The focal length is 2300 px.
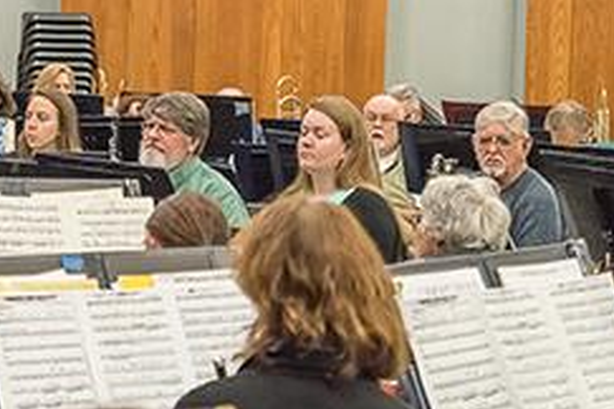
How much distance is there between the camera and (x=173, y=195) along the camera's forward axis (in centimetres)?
624

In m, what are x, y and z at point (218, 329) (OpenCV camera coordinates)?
(-0.19, 0.26, 4.82)

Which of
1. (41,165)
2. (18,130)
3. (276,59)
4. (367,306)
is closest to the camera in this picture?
(367,306)

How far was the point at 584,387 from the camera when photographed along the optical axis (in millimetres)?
4977

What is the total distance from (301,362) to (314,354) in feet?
0.08

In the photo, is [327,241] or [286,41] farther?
[286,41]

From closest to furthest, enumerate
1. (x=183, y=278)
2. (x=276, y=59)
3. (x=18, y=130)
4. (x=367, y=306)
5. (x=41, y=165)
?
(x=367, y=306) < (x=183, y=278) < (x=41, y=165) < (x=18, y=130) < (x=276, y=59)

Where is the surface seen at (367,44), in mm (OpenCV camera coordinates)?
(421, -1120, 16143)

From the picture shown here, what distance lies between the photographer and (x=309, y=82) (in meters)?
16.0

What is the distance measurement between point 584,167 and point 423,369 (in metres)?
3.36

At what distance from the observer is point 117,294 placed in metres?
4.76

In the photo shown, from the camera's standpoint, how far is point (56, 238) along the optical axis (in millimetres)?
6255

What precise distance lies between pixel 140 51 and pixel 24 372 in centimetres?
1132

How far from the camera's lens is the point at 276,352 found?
394 centimetres

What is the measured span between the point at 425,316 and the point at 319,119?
324cm

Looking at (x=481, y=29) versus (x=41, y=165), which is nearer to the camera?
(x=41, y=165)

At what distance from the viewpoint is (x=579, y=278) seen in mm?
5200

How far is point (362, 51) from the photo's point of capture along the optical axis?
16.1m

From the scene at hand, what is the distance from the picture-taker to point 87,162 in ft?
24.8

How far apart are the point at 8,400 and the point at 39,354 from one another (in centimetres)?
14

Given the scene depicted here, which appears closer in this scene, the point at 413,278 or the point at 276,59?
the point at 413,278

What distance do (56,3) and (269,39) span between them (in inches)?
59.3

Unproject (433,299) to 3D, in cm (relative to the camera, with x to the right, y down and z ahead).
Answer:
(27, 20, 489)
